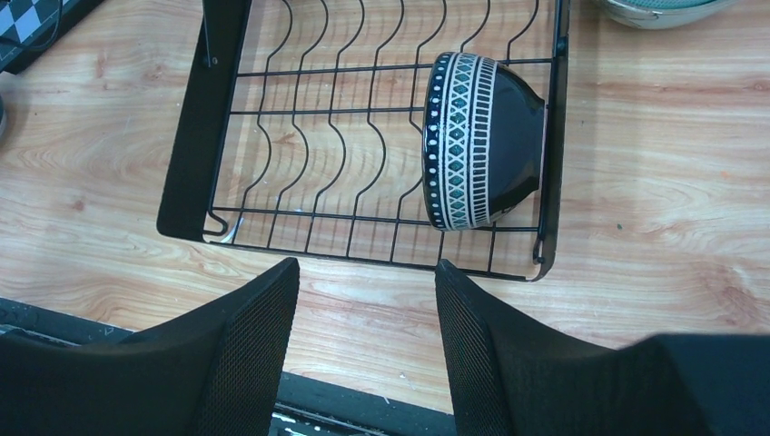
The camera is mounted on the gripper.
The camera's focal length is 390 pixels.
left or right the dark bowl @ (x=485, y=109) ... Right
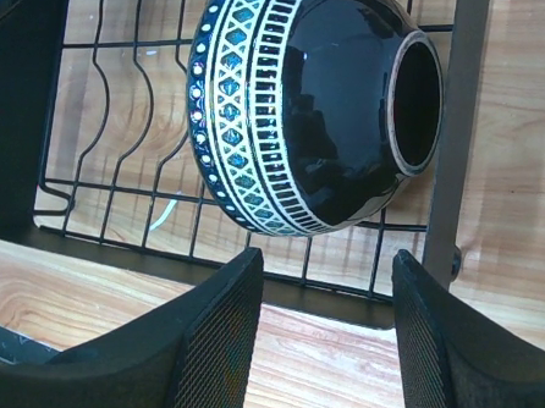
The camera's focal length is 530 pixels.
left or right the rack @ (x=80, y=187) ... Left
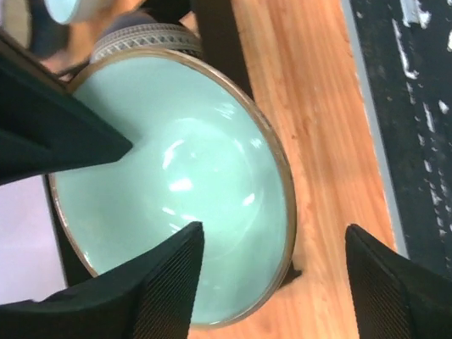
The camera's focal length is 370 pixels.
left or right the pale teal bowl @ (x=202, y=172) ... Left
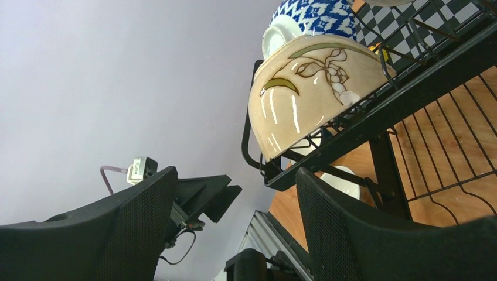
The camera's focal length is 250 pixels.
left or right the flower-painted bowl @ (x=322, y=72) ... Right
